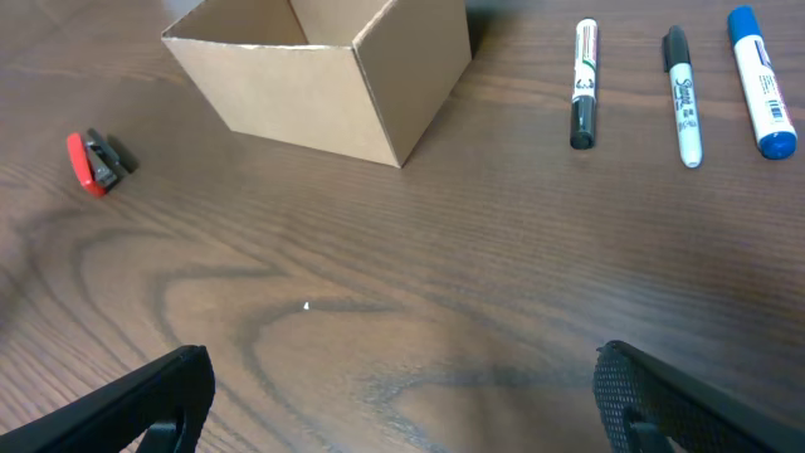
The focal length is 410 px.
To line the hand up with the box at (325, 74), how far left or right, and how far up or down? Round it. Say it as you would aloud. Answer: left: five centimetres, up: five centimetres
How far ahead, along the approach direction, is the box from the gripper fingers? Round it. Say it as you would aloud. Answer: nineteen centimetres
